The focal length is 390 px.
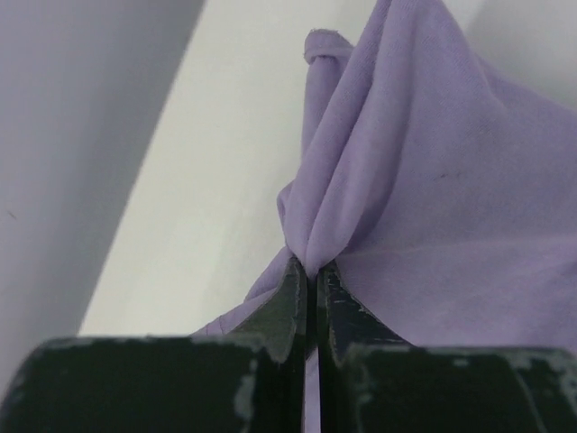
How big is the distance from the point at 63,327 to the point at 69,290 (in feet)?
0.150

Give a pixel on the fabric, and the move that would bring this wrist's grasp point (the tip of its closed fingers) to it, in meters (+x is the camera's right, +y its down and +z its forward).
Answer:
(472, 189), offset (0.064, -0.030, 0.003)

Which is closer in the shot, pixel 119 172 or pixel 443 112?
pixel 443 112

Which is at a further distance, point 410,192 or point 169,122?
point 169,122

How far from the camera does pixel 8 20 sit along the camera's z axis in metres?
0.227

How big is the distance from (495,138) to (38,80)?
0.266m

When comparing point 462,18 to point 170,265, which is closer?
point 462,18

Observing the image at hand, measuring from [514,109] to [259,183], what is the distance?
0.140 metres

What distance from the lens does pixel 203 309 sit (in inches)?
10.37

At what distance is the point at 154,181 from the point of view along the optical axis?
0.277 meters

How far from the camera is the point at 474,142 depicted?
0.148 metres

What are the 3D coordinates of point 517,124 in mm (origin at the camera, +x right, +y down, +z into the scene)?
(91, -37, 148)

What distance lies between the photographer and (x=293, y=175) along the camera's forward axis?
22.5 centimetres

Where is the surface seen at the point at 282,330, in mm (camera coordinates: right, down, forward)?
(-1, 24, 81)

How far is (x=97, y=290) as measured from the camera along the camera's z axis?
31.6cm

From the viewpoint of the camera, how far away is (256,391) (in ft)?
0.113

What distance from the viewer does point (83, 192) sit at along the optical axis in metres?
0.324

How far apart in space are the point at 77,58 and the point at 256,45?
0.125m
